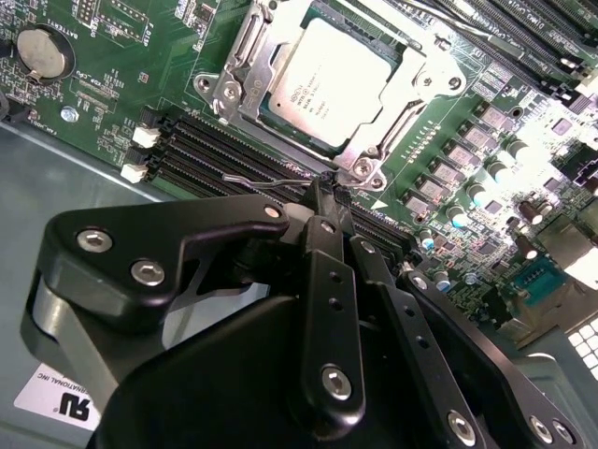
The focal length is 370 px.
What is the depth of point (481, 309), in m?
0.22
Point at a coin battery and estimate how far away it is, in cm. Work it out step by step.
Location: (43, 51)
Edge pixels: (20, 62), (68, 42)
Apparent span = sqrt((68 - 20)^2 + (62 - 42)^2) = 52 px
Physical span: about 2.3 cm
Distance = focal length * physical span / apparent span = 370 * 2.3 / 52 = 16.4 cm
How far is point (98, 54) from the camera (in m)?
0.16
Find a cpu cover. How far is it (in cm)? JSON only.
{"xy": [244, 46], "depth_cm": 15.0}
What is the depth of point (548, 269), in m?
0.20
